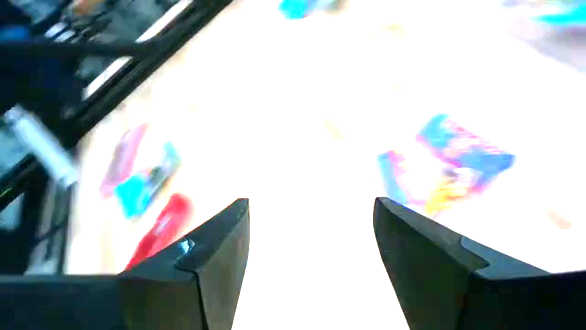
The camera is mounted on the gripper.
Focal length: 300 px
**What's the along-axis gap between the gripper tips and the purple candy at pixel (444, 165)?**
The forward offset of the purple candy at pixel (444, 165) from the gripper's fingertips along the gripper's axis is 0.09 m.

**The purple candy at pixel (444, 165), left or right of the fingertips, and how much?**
The off-center distance of the purple candy at pixel (444, 165) from the gripper centerline is 0.09 m to the right.

